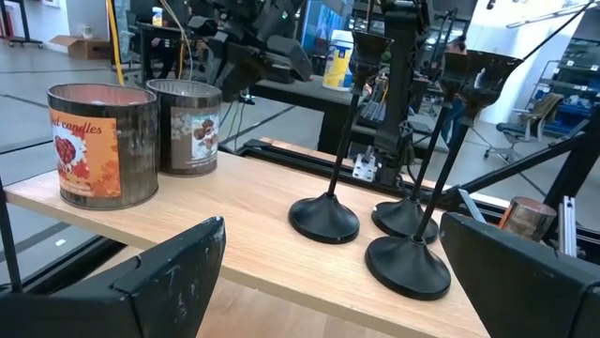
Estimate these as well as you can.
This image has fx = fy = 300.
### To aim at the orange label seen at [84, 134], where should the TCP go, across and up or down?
16.8 cm to the left, 0.7 cm up.

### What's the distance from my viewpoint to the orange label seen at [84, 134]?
21.8 cm.

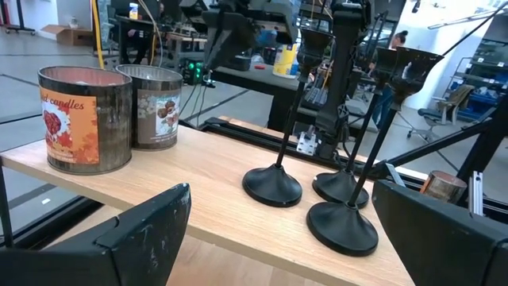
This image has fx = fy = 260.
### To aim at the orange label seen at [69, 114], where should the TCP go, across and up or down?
17.0 cm to the left, 0.7 cm up.

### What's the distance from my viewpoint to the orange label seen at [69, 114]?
21.7 cm.

